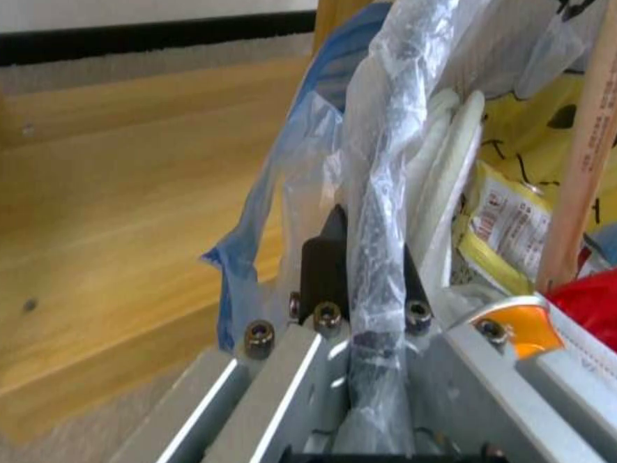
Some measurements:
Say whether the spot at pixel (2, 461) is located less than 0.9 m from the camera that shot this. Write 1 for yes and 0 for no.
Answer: 1
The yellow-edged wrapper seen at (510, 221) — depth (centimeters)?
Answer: 19.2 cm.
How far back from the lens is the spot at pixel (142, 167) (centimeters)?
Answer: 48.8 cm.
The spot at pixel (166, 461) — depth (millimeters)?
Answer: 65 mm.
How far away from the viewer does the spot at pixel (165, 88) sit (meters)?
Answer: 0.584 m.
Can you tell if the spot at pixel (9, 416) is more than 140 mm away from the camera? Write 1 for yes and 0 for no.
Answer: 1
